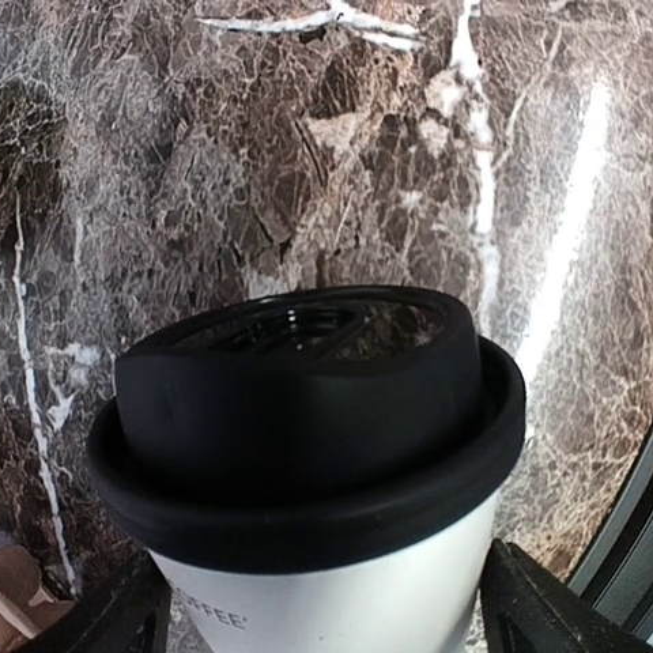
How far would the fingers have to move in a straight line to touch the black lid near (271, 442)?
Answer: roughly 2.1 in
